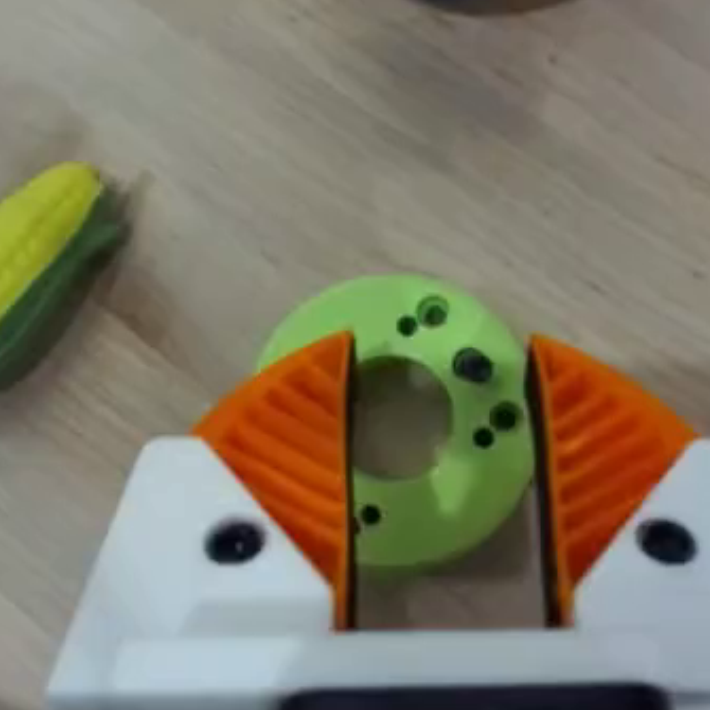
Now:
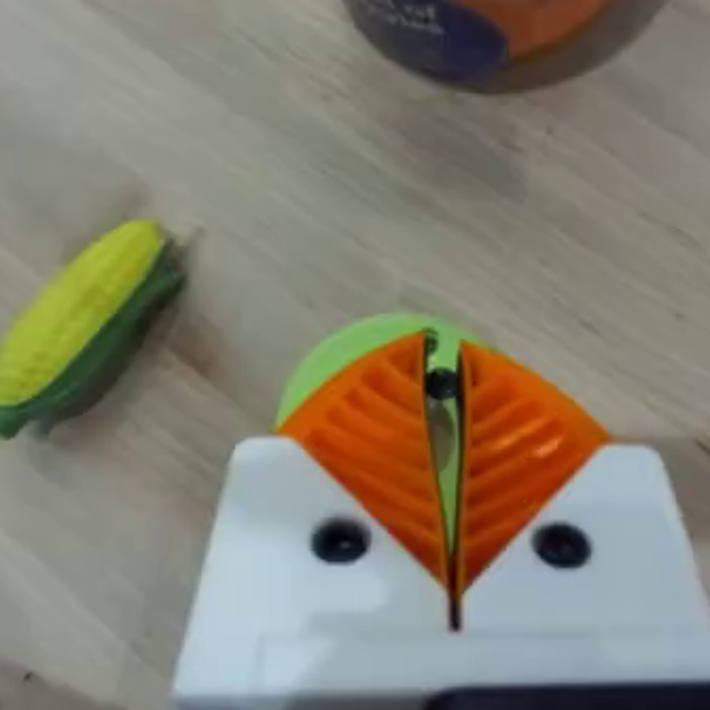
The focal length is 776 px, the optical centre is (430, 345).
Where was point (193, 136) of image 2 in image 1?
[137, 64]
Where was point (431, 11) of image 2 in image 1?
out of view
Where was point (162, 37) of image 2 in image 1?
out of view
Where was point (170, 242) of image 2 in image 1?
[111, 188]
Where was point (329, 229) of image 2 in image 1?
[296, 174]
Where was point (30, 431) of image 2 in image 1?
out of view
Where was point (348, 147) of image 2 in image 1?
[318, 77]
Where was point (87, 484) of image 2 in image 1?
[19, 468]
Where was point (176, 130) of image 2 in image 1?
[117, 56]
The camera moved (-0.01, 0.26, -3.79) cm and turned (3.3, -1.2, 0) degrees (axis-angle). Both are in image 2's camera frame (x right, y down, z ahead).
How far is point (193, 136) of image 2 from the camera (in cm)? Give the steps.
In image 1: (137, 64)
Lens distortion: small
Without the rotation = (137, 64) rotated by (-3.3, 1.2, 0) degrees = (161, 115)
Disparity in x = 161 - 193 = -32 px
Pixels from centre = 161 - 430 = -269 px
Depth = (focal length · move right - pixels from centre · move ahead) / disparity = (776 · (-0.01) - (-269) · (-3.79)) / (-32) = (-7.76 - 1019.51) / (-32) = -1027.27 / (-32) = 32.1 cm
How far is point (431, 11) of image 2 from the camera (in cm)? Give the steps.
In image 1: out of view, so can't triangulate
Depth by eye ≈ 24.9 cm
